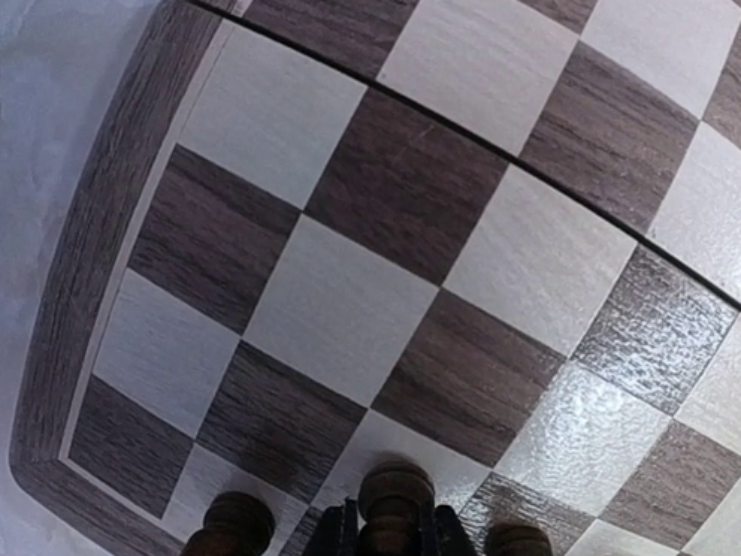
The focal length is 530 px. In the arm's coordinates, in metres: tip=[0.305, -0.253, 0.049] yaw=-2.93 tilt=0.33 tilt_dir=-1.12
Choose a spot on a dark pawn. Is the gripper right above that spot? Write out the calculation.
Dark pawn: pixel (395, 492)
Going straight down, the gripper lands at: (387, 526)
Offset right in the picture ~ 0.002 m
Offset up in the picture ~ 0.003 m
Picture right, in the arm's axes = (cos(yaw), sin(yaw)) = (cos(-2.93), sin(-2.93)) = (-0.978, -0.210)
Picture up, in the arm's axes = (-sin(yaw), cos(yaw)) = (0.210, -0.978)
Move = offset right * picture right + offset up * picture up = 0.002 * (-0.978, -0.210) + 0.003 * (0.210, -0.978) = (-0.001, -0.003) m
Goal = tip + move = (0.305, -0.253) + (-0.001, -0.003) = (0.304, -0.256) m
Length of the move = sqrt((-0.001)**2 + (-0.003)**2) = 0.003 m
Lined up (within 0.02 m)? 0.003 < 0.02, so yes
